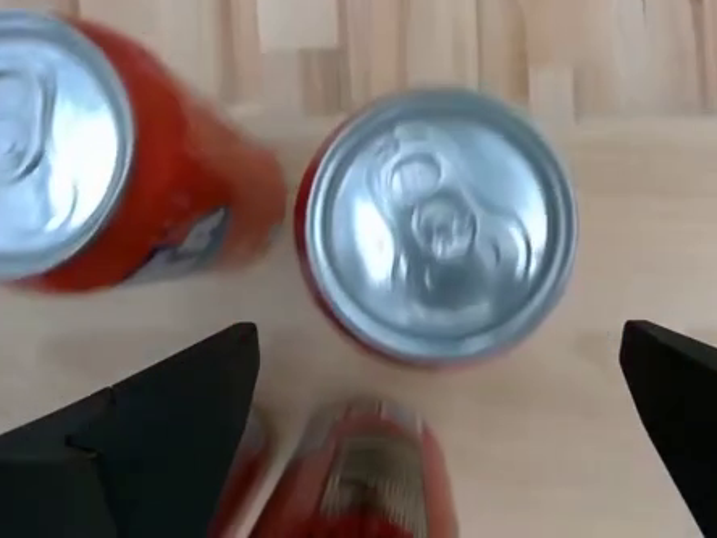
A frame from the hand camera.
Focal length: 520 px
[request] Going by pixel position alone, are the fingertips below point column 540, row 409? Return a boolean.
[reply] False.
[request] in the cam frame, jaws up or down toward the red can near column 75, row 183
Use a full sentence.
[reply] To face the red can near column 75, row 183 head-on, the arm should shift in its camera frame up.
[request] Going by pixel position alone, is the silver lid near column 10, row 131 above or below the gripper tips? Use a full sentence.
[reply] In the shot, the silver lid near column 10, row 131 is above the gripper tips.
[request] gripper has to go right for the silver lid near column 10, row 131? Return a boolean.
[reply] False
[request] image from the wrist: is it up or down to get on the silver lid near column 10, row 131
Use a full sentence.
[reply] In image space, the end effector points at the silver lid near column 10, row 131 after moving up.
